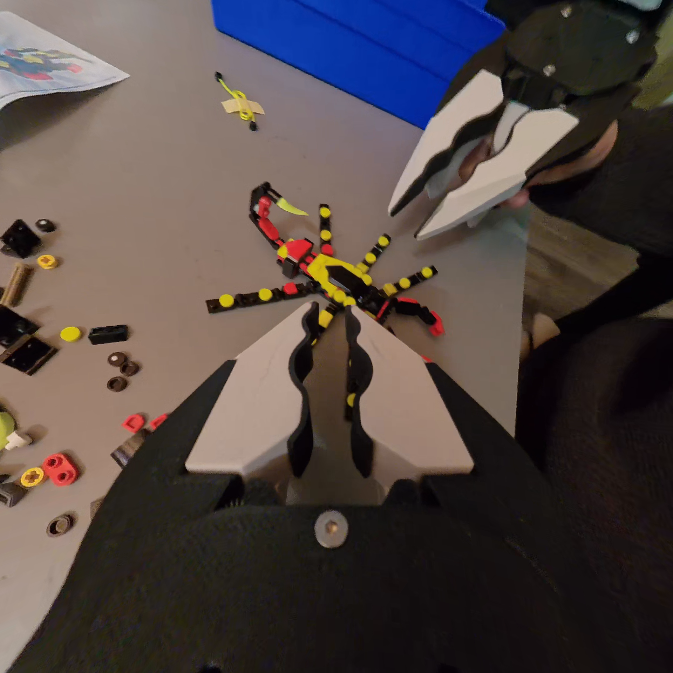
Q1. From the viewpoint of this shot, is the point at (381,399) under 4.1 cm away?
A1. No.

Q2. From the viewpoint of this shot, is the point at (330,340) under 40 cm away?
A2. Yes.

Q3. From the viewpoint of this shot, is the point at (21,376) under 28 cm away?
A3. Yes.

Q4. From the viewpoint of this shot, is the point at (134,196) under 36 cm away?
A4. Yes.

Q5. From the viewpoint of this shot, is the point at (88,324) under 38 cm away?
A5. Yes.

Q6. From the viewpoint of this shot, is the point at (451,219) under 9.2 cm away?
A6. No.

